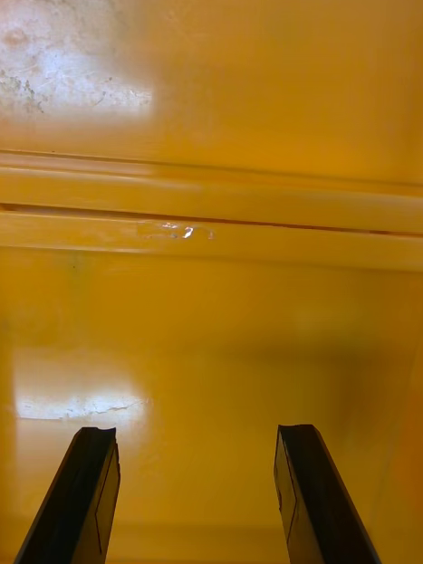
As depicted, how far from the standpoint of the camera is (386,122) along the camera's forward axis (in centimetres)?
19.5

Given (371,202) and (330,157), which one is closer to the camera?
(371,202)

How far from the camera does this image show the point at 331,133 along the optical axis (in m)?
0.195

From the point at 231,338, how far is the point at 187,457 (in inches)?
3.99

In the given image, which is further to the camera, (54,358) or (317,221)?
(54,358)

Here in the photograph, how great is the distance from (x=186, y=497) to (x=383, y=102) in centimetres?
29.7

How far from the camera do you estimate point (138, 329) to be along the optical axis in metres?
0.228

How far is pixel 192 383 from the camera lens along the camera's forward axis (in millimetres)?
242

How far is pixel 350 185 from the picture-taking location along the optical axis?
203 mm

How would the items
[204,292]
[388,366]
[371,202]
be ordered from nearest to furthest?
[371,202] < [204,292] < [388,366]

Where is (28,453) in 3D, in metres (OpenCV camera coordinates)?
(-0.133, 0.125, 0.257)

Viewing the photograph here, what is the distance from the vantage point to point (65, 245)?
0.145 metres

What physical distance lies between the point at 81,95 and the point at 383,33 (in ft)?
0.530

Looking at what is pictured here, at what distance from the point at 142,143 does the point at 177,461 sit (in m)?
0.220

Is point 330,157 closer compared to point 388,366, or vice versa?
point 330,157

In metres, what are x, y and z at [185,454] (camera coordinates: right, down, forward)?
(-0.019, 0.125, 0.261)

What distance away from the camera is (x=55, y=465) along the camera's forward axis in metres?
0.262

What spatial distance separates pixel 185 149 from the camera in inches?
7.69

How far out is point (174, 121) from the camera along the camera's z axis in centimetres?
19.1

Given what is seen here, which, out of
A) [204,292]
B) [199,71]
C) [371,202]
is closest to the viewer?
[371,202]

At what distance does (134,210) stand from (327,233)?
0.260ft

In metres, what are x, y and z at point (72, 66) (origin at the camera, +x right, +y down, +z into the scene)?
(-0.073, -0.113, 0.180)

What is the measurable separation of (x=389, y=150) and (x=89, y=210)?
0.547 ft
